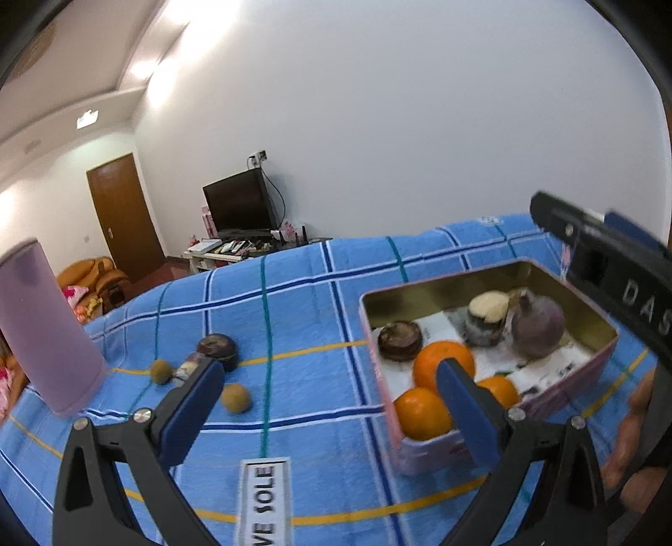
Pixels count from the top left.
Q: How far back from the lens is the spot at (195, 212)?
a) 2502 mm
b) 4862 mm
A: a
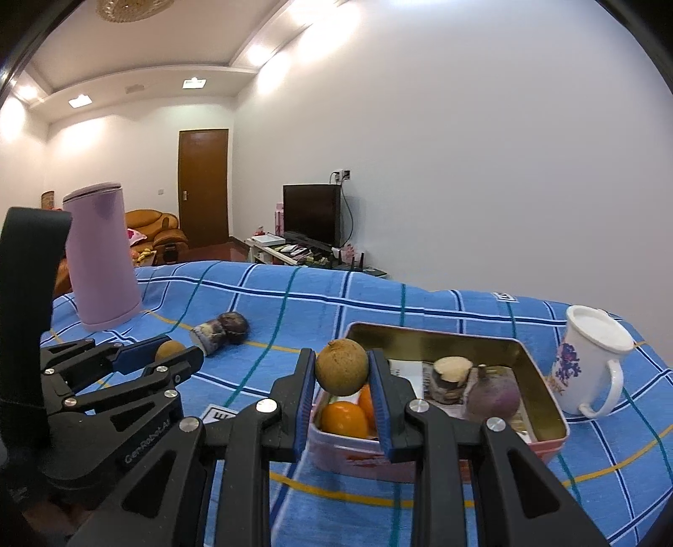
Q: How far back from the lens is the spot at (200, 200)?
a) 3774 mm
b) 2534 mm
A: a
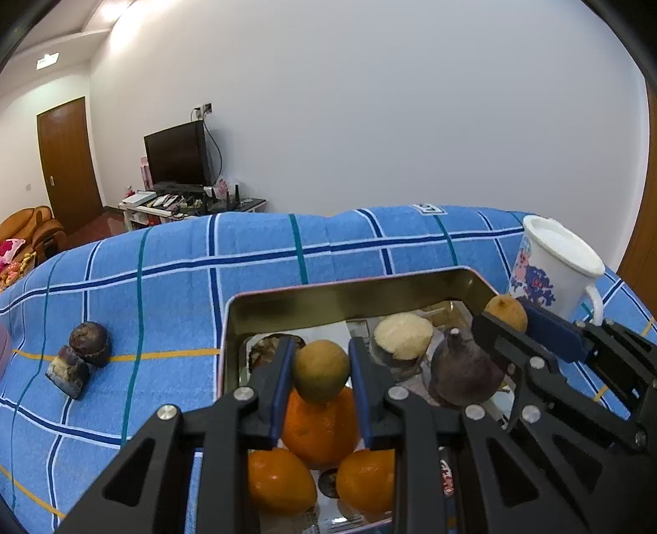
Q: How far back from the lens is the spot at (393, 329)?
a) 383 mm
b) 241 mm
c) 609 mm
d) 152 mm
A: d
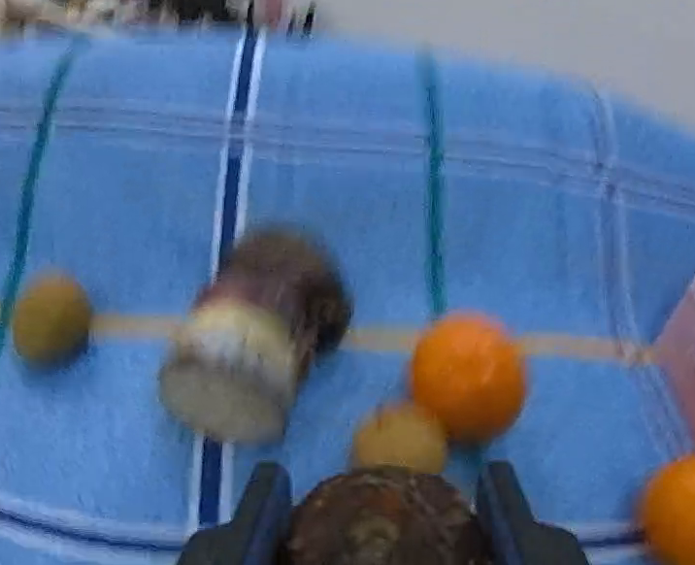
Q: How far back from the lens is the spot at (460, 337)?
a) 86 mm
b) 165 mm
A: b
